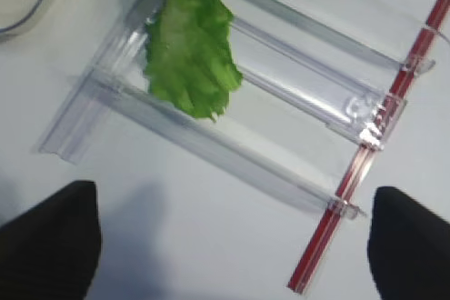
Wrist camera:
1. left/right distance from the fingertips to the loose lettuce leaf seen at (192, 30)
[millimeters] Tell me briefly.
Probably 23 millimeters left.
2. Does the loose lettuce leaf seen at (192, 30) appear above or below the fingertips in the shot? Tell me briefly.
In the shot, the loose lettuce leaf seen at (192, 30) is above the fingertips.
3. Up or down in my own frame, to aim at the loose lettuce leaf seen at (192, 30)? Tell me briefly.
The gripper should go up.
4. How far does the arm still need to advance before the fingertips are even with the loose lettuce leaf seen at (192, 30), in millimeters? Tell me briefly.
114 millimeters from the fingertips.
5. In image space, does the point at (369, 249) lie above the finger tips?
No.
